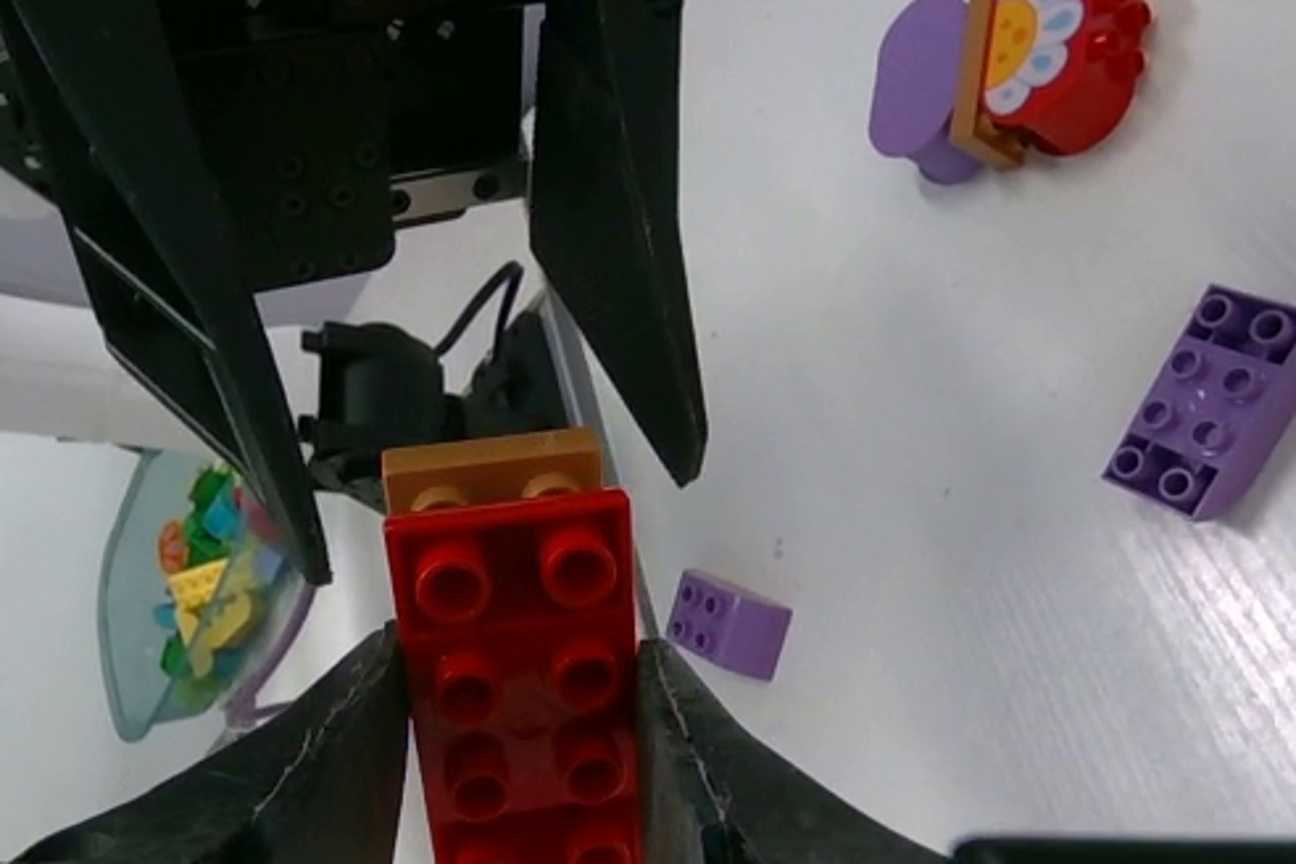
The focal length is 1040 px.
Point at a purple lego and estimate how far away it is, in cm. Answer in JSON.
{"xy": [1239, 372], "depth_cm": 28.5}
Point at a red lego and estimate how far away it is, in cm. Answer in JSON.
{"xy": [514, 594], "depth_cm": 13.6}
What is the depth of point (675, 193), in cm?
17.5
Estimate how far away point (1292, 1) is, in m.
0.306
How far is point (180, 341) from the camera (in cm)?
19.0
